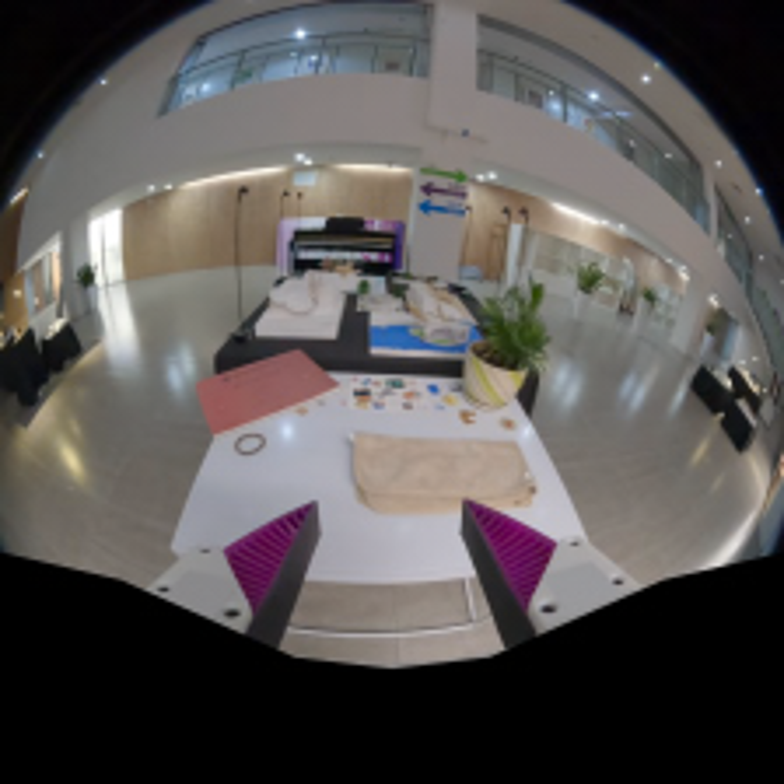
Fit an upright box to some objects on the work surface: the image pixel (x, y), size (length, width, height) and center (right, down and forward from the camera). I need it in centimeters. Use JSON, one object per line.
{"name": "beige folded cloth", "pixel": [397, 474], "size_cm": [38.4, 17.9, 2.8], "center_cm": [10.7, 16.9, 61.5]}

